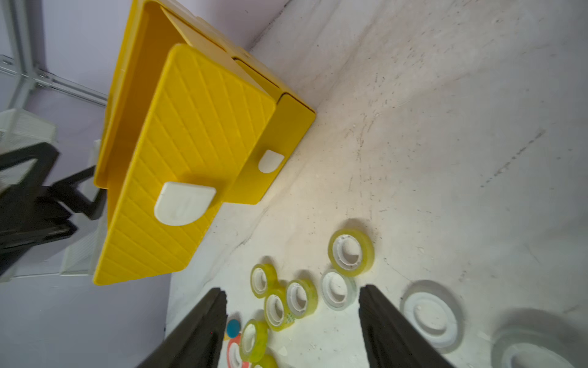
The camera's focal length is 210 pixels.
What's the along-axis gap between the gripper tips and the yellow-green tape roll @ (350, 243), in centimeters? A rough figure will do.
13 centimeters
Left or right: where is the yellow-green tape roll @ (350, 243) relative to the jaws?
Right
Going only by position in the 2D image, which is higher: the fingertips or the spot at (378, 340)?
The fingertips
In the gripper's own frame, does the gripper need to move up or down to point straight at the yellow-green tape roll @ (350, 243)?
Down
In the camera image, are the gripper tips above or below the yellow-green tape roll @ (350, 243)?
Below
